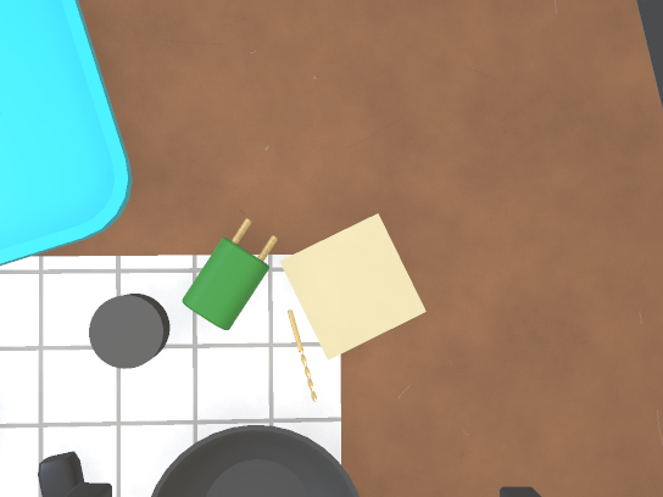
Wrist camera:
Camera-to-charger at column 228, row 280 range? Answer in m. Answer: 0.384 metres
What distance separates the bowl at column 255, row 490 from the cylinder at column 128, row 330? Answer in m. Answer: 0.126 metres
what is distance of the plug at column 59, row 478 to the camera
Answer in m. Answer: 0.377 metres
